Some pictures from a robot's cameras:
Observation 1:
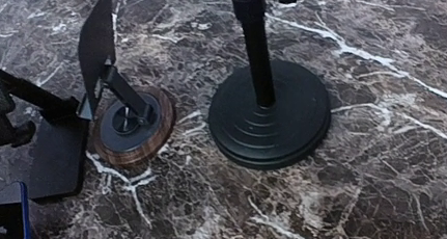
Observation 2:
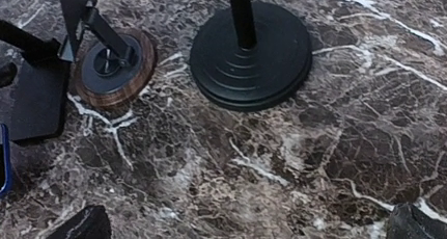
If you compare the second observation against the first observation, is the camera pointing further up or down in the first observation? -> up
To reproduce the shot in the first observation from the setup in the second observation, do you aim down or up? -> up
